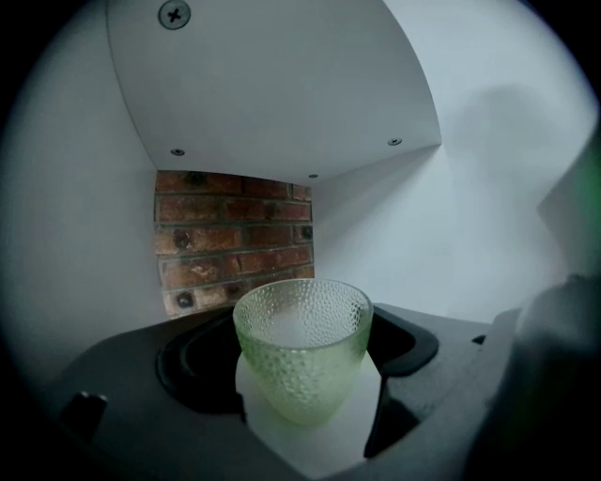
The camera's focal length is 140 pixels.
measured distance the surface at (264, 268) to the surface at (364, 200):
24.7 cm
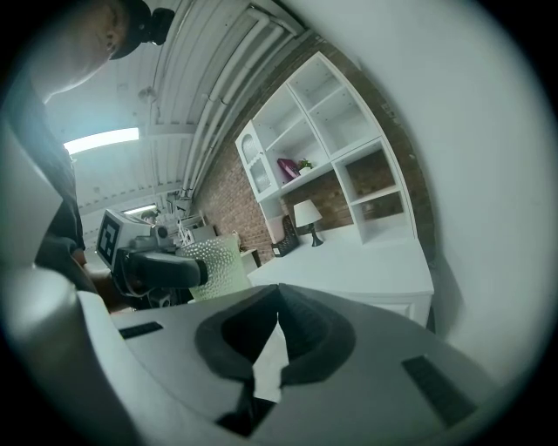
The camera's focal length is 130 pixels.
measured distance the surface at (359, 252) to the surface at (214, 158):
255.6 cm
